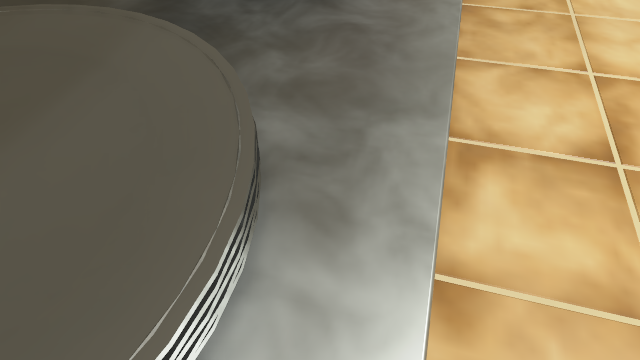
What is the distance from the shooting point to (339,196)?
0.20m

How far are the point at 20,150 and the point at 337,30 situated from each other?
22.7 cm

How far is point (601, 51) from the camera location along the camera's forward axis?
2.582 ft

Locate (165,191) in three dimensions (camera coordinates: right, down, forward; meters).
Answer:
(-0.063, 0.005, 0.166)

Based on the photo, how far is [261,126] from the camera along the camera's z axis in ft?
0.79

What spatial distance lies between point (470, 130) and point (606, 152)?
0.629 ft

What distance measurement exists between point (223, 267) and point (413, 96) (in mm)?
171

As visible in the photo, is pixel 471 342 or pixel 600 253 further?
pixel 600 253

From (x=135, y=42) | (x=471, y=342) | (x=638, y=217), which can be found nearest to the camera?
(x=135, y=42)

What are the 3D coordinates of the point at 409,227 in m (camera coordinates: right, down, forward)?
(0.041, 0.022, 0.188)

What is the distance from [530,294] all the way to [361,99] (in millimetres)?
328

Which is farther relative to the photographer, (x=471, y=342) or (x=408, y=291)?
(x=471, y=342)

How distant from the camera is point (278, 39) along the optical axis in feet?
1.03

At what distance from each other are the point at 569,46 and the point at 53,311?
3.072 ft

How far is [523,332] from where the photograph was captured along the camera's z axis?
1.363 ft

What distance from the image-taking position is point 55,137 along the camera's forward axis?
0.640ft

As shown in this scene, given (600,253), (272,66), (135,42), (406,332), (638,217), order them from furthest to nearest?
(638,217) → (600,253) → (272,66) → (135,42) → (406,332)

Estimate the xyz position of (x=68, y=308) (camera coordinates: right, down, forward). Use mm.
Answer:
(-82, 42, 132)

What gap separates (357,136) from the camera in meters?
0.23

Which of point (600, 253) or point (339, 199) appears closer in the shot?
point (339, 199)

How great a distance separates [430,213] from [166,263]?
11.9cm

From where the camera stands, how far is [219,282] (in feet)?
0.46

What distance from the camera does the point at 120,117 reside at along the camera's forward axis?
8.06 inches
